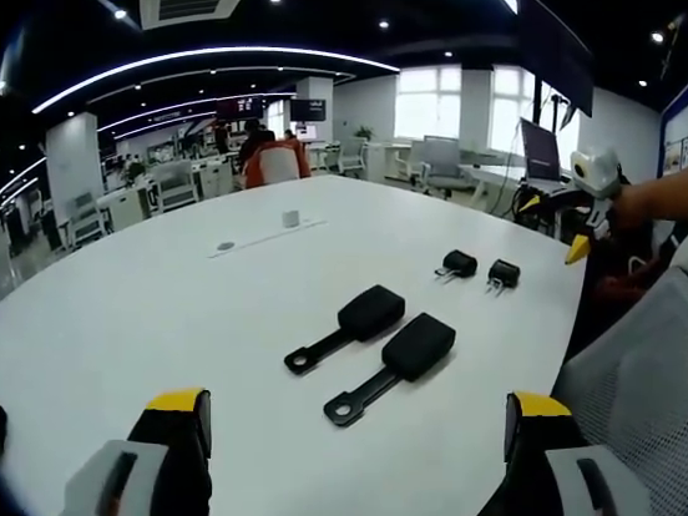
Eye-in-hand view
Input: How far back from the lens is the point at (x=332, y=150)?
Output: 3.620 m or so.
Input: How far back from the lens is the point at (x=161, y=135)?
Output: 5.102 m or so.
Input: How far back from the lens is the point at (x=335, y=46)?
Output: 3.941 m or so.
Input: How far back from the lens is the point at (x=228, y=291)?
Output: 0.378 m or so.
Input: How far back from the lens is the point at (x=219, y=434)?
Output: 0.175 m or so.
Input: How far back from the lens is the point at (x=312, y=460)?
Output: 0.162 m or so.
